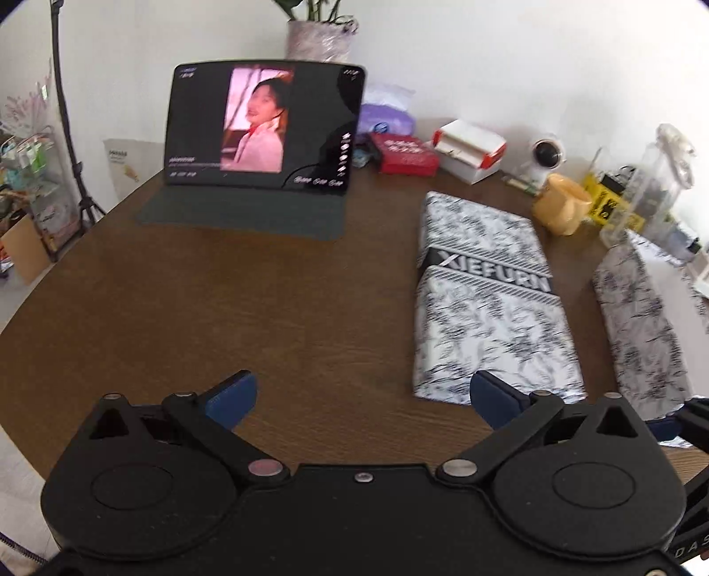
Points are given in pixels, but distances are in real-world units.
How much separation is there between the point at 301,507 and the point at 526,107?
754 mm

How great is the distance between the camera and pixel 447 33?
480mm

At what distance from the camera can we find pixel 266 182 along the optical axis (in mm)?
476

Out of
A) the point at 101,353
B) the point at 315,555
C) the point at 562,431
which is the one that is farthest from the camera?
the point at 101,353

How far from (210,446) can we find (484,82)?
0.73 m

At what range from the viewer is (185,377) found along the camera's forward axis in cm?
28.3

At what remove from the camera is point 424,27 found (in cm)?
48.2

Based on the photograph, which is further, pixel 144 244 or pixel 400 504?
pixel 144 244

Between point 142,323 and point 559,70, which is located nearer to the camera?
point 142,323

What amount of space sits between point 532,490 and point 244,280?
36.3cm

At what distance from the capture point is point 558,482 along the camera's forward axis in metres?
0.05

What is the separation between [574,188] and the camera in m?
0.49

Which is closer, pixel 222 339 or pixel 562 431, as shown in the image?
pixel 562 431

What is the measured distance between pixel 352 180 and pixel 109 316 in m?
0.43

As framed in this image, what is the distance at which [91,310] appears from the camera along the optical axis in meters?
0.29

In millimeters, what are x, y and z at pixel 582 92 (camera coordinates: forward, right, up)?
(467, 468, 437)

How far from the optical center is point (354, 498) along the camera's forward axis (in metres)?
0.05

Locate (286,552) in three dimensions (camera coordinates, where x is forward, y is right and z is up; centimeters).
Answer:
(3.8, -1.2, -3.9)

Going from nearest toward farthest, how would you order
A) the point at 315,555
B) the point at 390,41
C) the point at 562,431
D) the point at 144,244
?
the point at 315,555 → the point at 562,431 → the point at 144,244 → the point at 390,41

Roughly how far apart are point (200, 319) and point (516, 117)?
0.69m

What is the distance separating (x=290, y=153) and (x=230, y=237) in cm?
16.0

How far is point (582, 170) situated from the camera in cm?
59.0

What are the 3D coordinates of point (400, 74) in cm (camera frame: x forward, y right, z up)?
(57.2, 8.3, 47.6)
